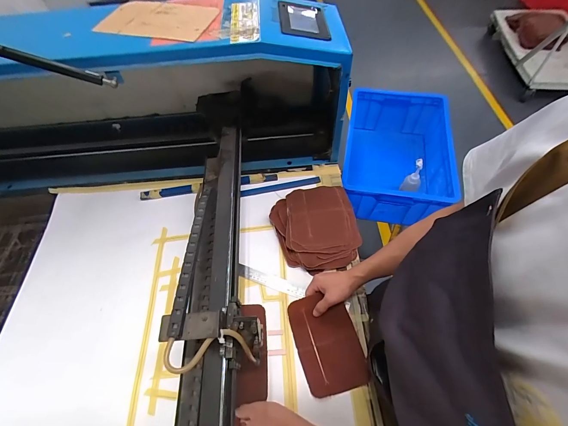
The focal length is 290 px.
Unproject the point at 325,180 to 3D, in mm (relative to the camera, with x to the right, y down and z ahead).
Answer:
(120, -94, 825)

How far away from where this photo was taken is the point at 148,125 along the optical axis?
36.33 inches

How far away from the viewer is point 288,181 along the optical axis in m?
0.833

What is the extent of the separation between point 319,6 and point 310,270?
630 millimetres

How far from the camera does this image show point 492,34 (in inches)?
83.31

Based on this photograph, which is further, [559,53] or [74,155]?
[559,53]

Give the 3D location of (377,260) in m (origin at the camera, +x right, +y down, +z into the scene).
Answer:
(0.186, 0.095, 0.570)

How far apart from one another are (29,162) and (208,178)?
54.5 cm

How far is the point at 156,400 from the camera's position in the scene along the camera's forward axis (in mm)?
573

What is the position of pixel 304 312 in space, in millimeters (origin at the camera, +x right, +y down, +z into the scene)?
(45, 221, 633)

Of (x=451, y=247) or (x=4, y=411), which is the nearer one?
(x=451, y=247)

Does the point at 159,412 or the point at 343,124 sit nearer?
the point at 159,412

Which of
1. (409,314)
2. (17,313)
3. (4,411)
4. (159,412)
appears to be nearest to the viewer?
(409,314)

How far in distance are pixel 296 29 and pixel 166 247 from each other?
1.962 ft

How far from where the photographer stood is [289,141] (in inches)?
32.43

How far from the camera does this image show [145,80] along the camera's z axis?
835mm

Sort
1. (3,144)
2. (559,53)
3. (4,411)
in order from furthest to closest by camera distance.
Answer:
(559,53) → (3,144) → (4,411)

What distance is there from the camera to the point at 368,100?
3.636 ft

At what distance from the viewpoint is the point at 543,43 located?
1592mm

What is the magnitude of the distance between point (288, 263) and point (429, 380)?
42.3cm

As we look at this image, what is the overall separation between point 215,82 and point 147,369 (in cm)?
76.6

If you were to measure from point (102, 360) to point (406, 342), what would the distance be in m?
0.807

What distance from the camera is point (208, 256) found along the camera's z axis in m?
0.606
